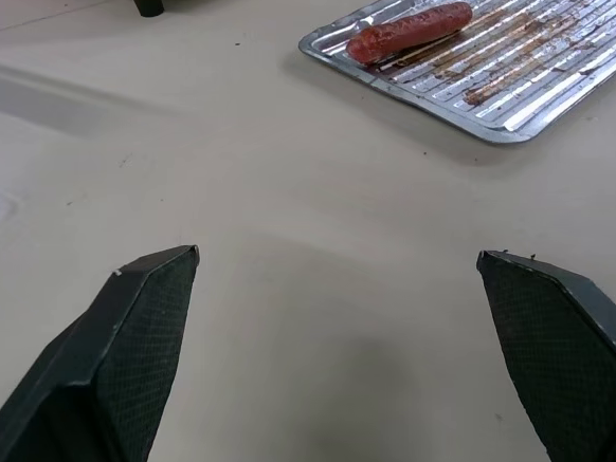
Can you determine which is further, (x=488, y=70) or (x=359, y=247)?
(x=488, y=70)

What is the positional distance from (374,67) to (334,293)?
0.507 feet

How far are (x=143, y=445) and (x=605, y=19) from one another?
343mm

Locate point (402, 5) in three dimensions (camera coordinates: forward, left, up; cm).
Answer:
(29.5, -6.7, 16.1)

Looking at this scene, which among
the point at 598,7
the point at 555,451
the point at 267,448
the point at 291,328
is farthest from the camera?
the point at 598,7

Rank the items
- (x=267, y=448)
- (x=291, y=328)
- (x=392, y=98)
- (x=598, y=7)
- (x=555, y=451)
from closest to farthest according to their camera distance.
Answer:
(x=555, y=451) < (x=267, y=448) < (x=291, y=328) < (x=392, y=98) < (x=598, y=7)

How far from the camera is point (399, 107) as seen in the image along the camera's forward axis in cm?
21.2

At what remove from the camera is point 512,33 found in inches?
10.26

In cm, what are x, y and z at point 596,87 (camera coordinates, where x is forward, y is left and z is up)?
(21.2, -14.9, 7.5)

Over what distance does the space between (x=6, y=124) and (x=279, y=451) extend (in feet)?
0.792

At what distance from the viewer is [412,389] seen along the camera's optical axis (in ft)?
0.352

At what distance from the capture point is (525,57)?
240 millimetres

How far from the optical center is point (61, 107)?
0.793 ft

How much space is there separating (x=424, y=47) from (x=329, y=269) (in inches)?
6.97

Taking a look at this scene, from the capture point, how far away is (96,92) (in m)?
0.251

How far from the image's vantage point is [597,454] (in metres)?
0.061

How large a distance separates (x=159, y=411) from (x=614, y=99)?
0.243 m

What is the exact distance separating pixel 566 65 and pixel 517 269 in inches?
8.06

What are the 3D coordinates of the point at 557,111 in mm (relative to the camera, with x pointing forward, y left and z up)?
(201, -121, 58)

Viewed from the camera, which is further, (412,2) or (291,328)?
(412,2)

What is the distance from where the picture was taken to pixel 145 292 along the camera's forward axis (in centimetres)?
6.9

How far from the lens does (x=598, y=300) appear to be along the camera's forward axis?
0.225ft
